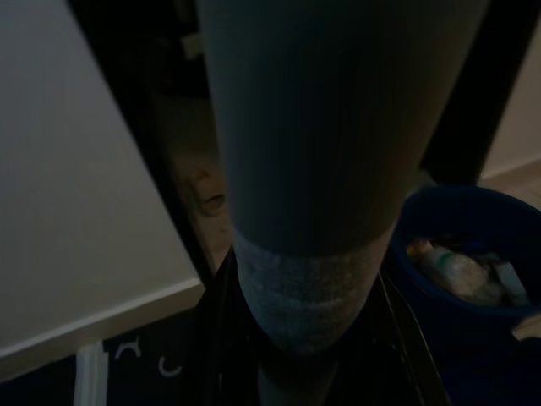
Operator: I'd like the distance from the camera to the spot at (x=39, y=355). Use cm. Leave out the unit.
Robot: 78.2
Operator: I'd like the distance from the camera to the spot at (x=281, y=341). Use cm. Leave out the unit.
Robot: 6.7
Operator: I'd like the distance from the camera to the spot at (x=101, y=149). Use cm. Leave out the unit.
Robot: 53.4
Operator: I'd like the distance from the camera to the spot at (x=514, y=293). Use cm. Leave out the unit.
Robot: 58.6
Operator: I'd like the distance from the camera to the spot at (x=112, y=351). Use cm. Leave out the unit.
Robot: 79.9
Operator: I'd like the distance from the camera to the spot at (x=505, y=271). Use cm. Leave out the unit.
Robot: 62.0
